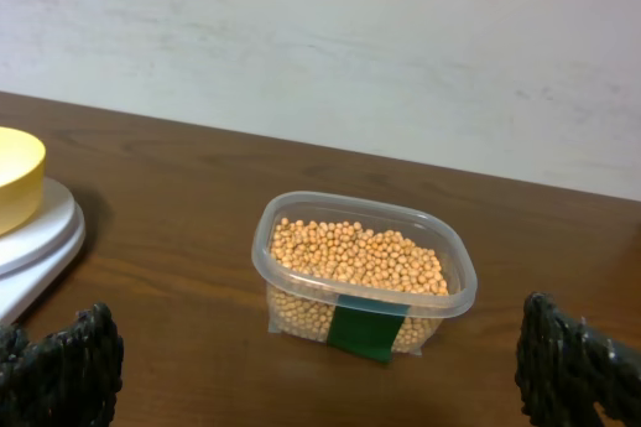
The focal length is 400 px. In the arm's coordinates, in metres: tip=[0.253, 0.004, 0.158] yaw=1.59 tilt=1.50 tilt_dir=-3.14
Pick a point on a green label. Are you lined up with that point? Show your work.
Green label: pixel (363, 329)
Going straight down, the gripper lands: below the image
Error right in the image ≈ 0.054 m
Error up in the image ≈ 0.135 m
Image right, in the arm's axes = (cos(yaw), sin(yaw)) = (cos(1.59), sin(1.59)) = (-0.019, 1.000)
Image up, in the arm's axes = (-sin(yaw), cos(yaw)) = (-1.000, -0.019)
Move = error right × image right + error up × image up = 0.054 × (-0.019, 1.000) + 0.135 × (-1.000, -0.019) = (-0.136, 0.051) m
New position = tip + move = (0.253, 0.004) + (-0.136, 0.051) = (0.117, 0.055) m
Length of the move = √((-0.136)² + 0.051²) = 0.145 m
Lined up (within 0.02 m)? 0.145 ≥ 0.02, so no
